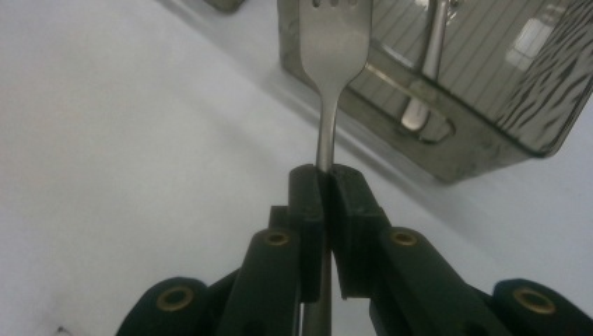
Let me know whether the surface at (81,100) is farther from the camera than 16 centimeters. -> yes
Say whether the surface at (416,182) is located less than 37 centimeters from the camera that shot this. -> yes
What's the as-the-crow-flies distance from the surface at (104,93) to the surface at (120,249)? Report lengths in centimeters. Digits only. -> 10.8
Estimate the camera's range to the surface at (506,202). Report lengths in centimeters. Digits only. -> 20.3
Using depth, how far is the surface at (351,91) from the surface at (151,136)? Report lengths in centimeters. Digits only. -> 13.5
